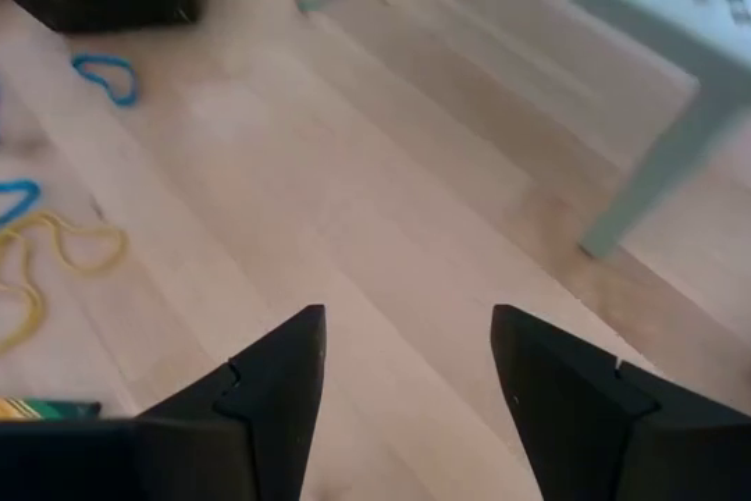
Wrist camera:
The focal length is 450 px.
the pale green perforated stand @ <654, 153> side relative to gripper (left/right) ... Right
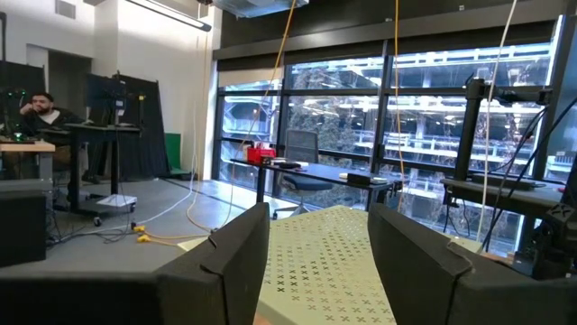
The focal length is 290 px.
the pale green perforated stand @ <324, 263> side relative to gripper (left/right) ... Right
